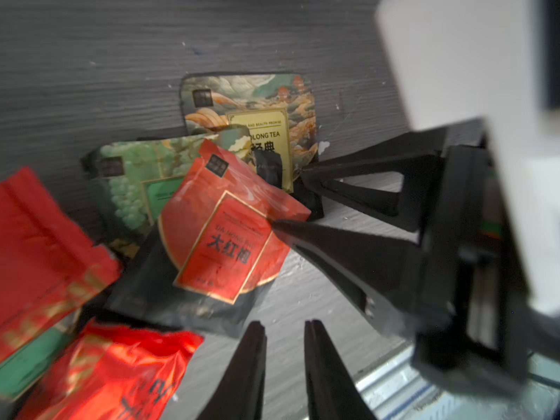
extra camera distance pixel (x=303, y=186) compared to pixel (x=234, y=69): 0.026 m
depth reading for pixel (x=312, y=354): 0.073 m
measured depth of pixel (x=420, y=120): 0.049 m
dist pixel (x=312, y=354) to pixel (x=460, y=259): 0.053 m
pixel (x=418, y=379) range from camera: 0.250 m
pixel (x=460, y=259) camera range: 0.073 m
